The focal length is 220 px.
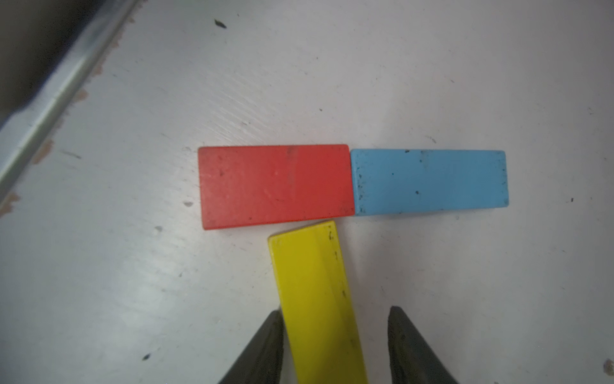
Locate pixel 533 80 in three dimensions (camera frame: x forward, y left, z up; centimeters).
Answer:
(14.7, -14.8, 7.6)

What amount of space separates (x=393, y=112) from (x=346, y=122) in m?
0.029

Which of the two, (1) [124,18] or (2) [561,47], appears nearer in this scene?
(1) [124,18]

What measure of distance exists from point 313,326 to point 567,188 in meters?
0.189

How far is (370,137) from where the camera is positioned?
0.374 ft

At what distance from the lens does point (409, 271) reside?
0.368 feet

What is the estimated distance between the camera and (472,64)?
0.445 feet

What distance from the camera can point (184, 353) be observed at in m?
0.087

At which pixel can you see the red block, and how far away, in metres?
(275, 186), 0.086 metres

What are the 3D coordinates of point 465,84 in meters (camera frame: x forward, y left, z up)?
(0.133, -0.091, 0.066)

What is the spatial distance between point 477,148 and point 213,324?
0.546 ft

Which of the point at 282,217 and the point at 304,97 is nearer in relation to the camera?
the point at 282,217

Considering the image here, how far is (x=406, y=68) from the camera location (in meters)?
0.123

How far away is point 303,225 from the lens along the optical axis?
0.329ft

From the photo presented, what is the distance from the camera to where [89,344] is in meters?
0.080

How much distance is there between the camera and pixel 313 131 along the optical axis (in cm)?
10.7

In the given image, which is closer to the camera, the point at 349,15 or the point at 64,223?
the point at 64,223

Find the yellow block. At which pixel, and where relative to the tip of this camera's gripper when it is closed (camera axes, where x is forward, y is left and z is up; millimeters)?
(312, 282), offset (-6, 7, 19)

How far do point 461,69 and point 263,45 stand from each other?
11.9 cm
